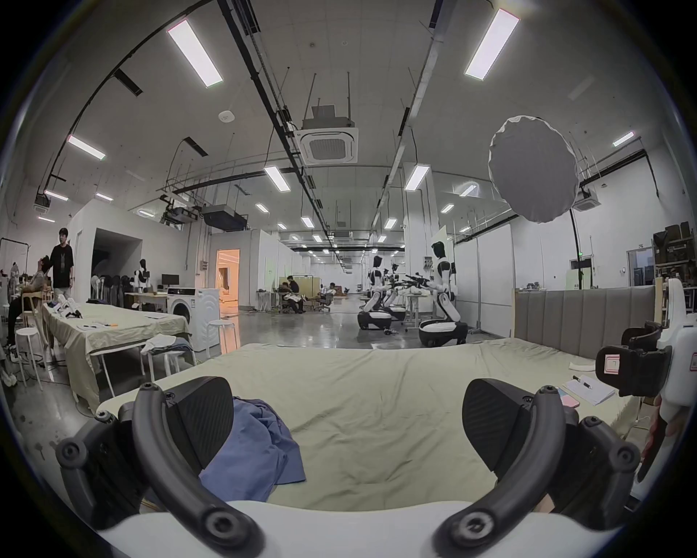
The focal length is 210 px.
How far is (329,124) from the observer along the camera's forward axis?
2.736 metres

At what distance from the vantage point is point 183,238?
625.2cm

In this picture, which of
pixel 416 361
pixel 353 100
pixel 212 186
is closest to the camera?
pixel 416 361

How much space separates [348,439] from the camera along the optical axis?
0.417 m

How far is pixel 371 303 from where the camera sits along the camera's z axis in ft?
14.506

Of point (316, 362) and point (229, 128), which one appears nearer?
point (316, 362)

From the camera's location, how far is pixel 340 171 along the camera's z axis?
7.129 metres

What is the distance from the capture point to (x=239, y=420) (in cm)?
41.0

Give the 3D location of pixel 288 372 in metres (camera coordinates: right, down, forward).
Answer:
(-0.280, 0.428, 0.862)

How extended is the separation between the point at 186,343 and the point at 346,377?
3.769ft

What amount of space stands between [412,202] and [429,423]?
7.210 meters

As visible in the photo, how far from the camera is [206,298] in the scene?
7.866ft

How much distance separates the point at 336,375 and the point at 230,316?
238.59 inches

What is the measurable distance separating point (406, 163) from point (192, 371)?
7.791m

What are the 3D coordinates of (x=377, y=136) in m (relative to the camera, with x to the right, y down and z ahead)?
(0.852, -4.230, 5.119)

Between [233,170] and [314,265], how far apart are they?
5.038 metres

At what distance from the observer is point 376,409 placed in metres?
0.563

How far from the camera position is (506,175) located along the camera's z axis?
4.053 ft

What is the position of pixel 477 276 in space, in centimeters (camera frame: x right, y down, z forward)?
(250.4, -6.3, 353.2)

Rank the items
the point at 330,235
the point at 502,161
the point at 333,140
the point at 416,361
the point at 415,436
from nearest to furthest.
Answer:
the point at 415,436
the point at 416,361
the point at 502,161
the point at 333,140
the point at 330,235

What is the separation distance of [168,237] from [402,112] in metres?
8.499

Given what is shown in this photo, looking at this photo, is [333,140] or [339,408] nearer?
[339,408]

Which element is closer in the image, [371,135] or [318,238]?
[371,135]
